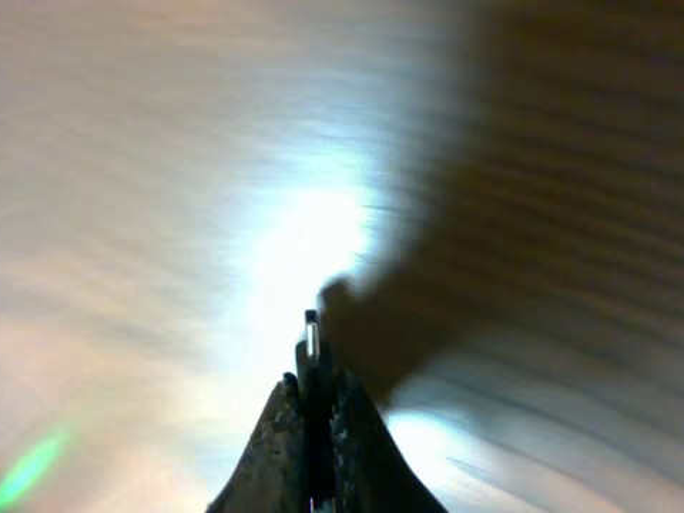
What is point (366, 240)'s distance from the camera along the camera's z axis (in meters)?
0.08

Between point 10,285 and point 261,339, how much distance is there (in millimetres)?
82

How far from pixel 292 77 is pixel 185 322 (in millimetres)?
62

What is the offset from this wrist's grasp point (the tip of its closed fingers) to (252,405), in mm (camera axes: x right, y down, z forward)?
(-13, 1, 15)

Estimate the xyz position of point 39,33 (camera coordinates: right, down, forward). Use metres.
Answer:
(-0.057, -0.042, 0.082)

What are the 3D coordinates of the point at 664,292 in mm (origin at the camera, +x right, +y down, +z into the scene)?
(44, 5, 67)

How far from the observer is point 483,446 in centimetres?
9.0

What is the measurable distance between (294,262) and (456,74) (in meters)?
0.04

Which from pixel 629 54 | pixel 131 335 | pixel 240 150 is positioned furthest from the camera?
pixel 131 335

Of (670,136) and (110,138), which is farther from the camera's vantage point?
(110,138)

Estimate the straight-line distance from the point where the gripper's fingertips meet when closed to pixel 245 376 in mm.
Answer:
19

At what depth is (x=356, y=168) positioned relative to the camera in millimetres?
73

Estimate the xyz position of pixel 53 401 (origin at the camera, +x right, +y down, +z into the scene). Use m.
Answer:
(-0.096, 0.048, 0.146)

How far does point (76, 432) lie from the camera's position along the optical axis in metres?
0.15

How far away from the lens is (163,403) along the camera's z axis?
0.12 meters

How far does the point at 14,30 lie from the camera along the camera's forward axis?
0.273 feet

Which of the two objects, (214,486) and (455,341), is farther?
(214,486)

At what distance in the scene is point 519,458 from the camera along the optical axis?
8.9 cm

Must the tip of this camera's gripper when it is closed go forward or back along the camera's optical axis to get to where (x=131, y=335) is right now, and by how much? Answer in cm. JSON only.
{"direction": "forward", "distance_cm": 1.9}

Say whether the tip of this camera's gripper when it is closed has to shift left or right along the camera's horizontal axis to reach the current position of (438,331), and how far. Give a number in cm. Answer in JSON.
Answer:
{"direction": "right", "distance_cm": 2.4}

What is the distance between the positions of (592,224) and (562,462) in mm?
46

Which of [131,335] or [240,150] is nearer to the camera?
[240,150]

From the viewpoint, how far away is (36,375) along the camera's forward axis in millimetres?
142

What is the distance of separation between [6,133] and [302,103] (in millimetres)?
74

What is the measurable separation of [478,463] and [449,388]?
1.9cm

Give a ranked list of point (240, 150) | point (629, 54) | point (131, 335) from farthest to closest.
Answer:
point (131, 335) > point (240, 150) > point (629, 54)

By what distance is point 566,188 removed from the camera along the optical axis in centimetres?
6.5
